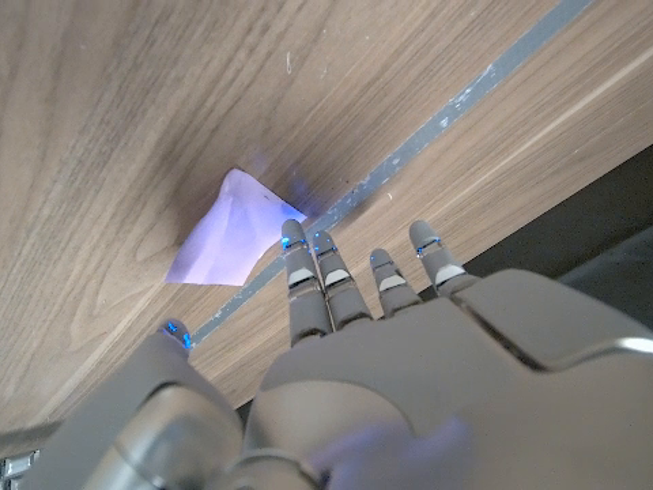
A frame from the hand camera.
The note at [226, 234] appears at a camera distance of 0.203 m.
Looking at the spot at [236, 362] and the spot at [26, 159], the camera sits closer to the spot at [26, 159].
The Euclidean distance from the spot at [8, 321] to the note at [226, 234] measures 0.156 m.
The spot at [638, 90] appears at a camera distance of 0.253 m.
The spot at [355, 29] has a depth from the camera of 0.138 m.
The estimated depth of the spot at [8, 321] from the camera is 0.194 m.
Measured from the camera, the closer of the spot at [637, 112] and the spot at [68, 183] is the spot at [68, 183].
